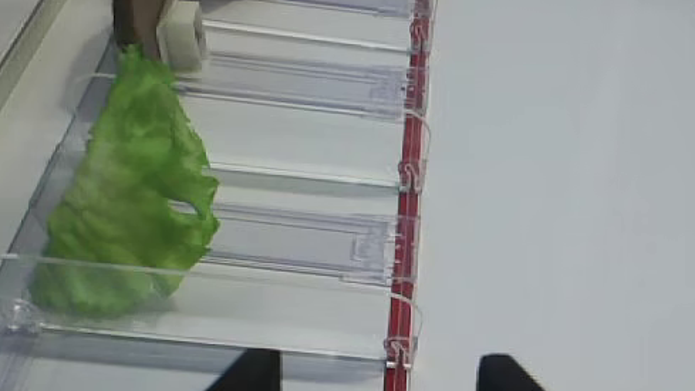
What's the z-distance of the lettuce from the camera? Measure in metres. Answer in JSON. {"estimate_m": 0.290}
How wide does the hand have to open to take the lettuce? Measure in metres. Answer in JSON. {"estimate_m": 0.064}
